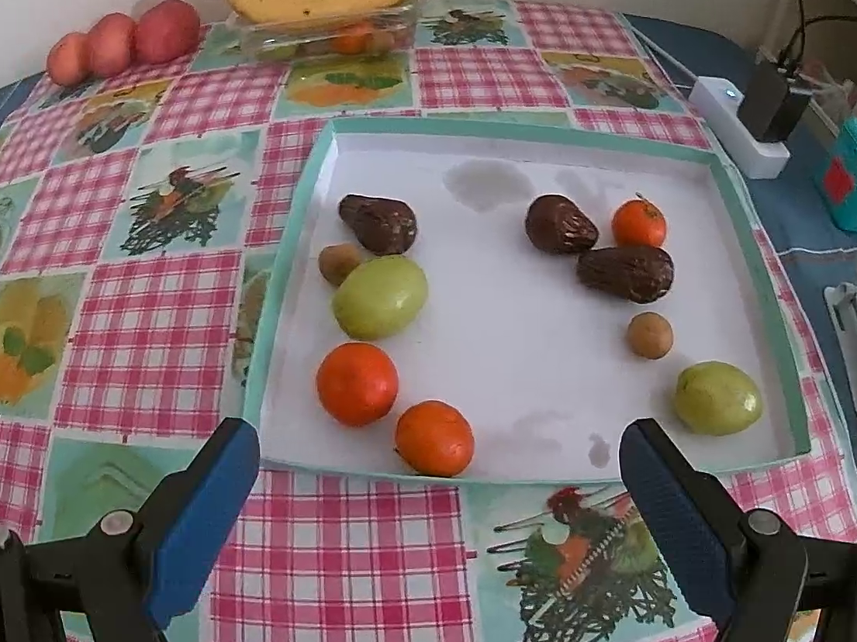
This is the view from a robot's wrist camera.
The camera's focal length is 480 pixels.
**Is the orange at column 358, row 381 too big across to fit between gripper fingers set to 77 mm? (Y/N)**
N

**Which horizontal direction in the frame leads the white tray at column 513, row 342 to the orange at column 358, row 381?**
left

